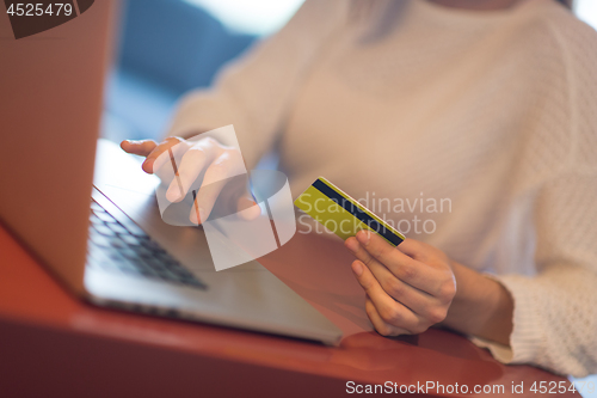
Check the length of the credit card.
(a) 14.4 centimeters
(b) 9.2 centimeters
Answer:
b
